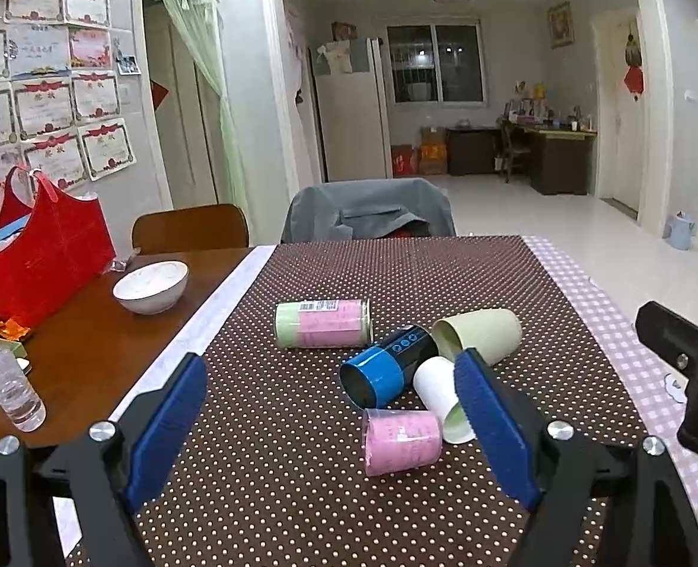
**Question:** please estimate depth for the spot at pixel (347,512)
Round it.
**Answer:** 29 centimeters

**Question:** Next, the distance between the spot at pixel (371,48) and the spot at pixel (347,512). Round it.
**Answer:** 391 centimeters

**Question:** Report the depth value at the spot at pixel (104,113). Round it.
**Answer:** 104 centimeters

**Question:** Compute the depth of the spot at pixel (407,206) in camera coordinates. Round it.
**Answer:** 106 centimeters

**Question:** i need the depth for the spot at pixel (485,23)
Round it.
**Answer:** 375 centimeters

